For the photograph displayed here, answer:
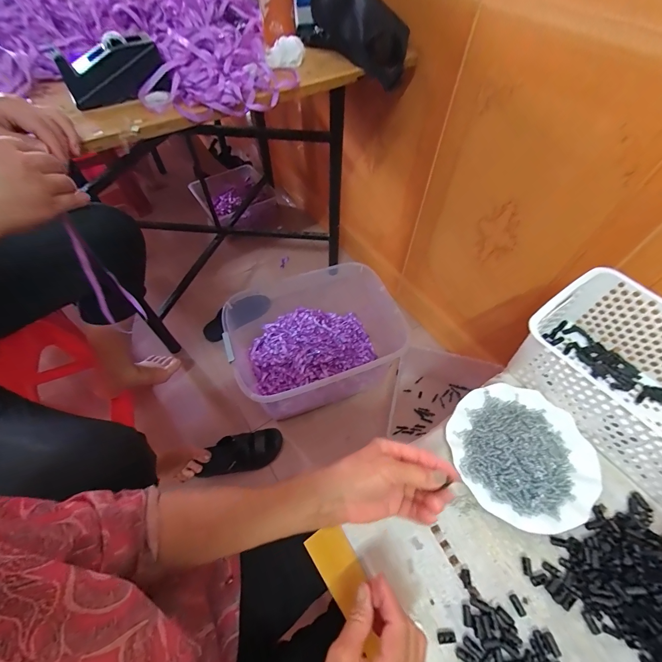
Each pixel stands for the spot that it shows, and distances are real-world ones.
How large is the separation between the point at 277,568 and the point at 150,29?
3.754 feet

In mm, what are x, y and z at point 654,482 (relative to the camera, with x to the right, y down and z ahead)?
(400, 187, 394)

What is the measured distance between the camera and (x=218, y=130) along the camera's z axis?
86.4cm

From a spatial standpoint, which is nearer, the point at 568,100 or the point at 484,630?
the point at 484,630

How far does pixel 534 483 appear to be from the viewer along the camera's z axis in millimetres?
390

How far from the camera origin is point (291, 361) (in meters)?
0.960

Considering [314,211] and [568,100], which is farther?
[314,211]

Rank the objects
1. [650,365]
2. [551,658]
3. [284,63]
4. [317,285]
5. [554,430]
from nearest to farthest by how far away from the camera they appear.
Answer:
[551,658] < [554,430] < [650,365] < [284,63] < [317,285]

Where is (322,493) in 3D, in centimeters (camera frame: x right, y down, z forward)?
(-0.8, 16.6, 32.5)

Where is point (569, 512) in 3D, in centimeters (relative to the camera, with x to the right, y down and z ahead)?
(29.1, 22.2, 38.8)

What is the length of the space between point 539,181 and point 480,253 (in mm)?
211

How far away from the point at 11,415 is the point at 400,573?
0.531 meters

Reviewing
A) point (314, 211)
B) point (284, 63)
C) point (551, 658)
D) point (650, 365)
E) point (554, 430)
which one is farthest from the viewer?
point (314, 211)

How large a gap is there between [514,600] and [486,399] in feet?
0.757

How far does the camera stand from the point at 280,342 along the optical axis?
99.0 cm

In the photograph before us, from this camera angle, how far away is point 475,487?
40.1cm

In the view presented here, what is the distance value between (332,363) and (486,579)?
2.203 ft

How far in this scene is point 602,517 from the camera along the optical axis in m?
0.398

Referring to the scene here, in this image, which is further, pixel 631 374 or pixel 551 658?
pixel 631 374

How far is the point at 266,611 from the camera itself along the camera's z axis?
2.198ft

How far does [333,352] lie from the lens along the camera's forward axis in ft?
3.280

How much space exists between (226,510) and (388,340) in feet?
2.953

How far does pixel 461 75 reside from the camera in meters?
0.622
